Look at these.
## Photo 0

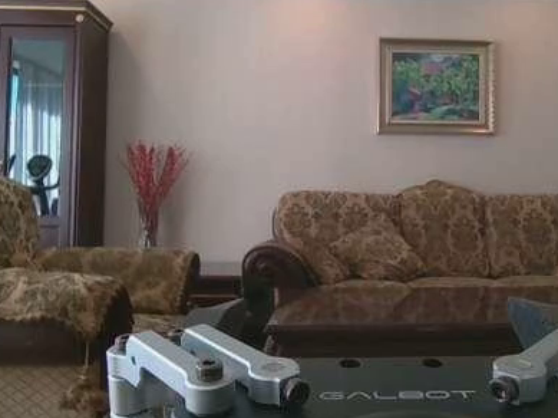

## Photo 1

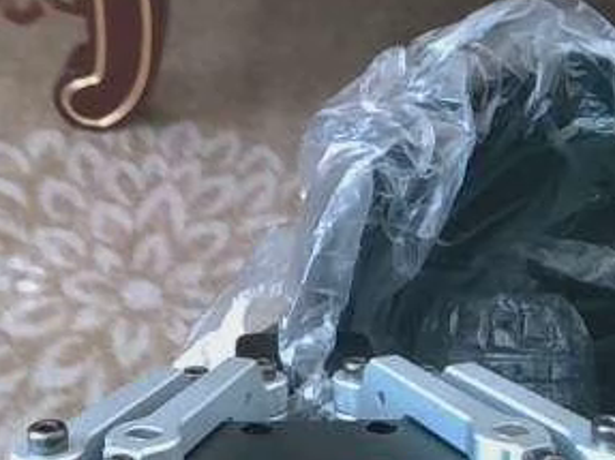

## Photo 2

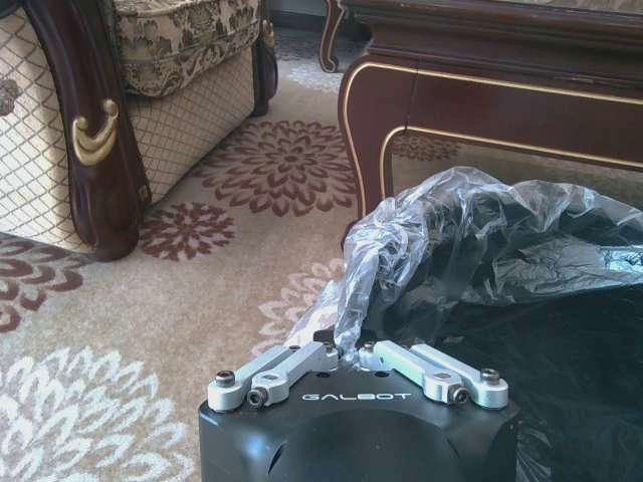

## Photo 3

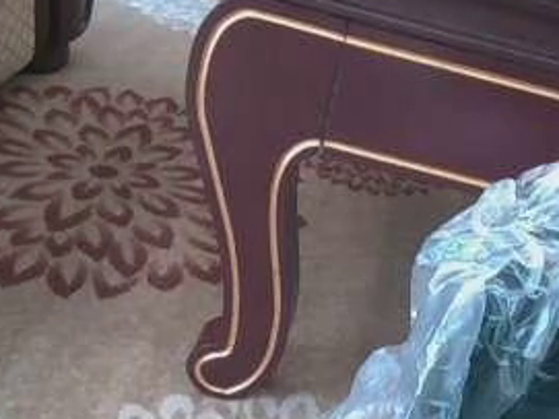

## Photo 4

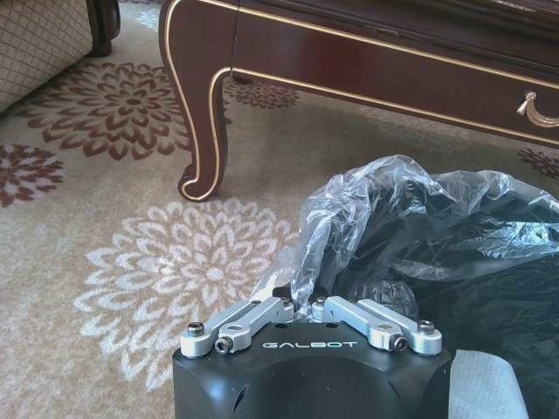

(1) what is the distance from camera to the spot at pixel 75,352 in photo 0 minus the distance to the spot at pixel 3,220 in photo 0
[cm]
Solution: -78cm.
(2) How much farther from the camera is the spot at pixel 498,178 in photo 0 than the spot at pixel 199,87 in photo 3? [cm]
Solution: 293cm.
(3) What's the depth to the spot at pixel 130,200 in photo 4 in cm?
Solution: 73cm.
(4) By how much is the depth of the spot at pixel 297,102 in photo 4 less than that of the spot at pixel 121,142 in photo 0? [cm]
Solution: 255cm.
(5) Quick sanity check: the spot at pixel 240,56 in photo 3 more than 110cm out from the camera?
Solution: Nope.
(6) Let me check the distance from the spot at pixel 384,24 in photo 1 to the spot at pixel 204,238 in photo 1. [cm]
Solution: 44cm.
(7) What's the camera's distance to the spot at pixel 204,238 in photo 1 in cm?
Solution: 72cm.
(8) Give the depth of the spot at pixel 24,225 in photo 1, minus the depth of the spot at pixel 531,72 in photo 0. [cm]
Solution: -291cm.
